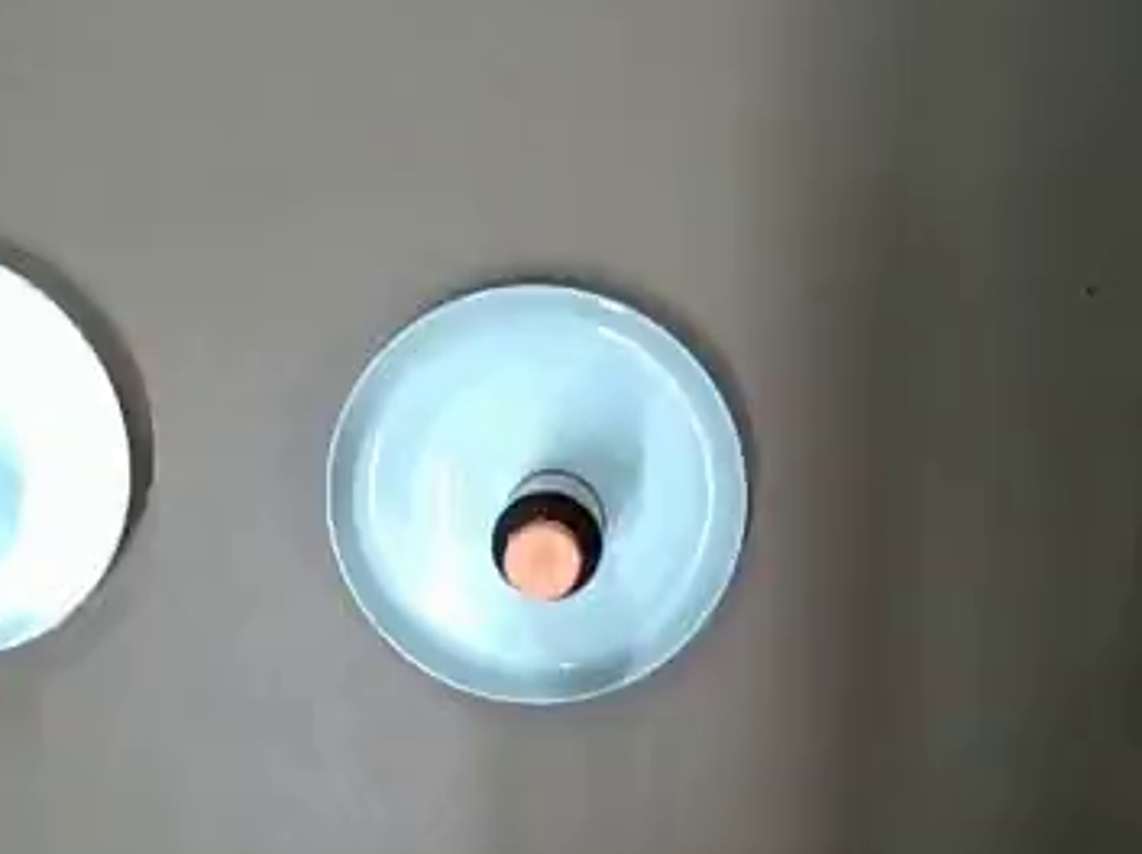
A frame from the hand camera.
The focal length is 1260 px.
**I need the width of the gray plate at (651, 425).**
7.3 in

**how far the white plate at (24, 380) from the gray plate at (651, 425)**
10.9 in

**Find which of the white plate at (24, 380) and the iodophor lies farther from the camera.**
The white plate

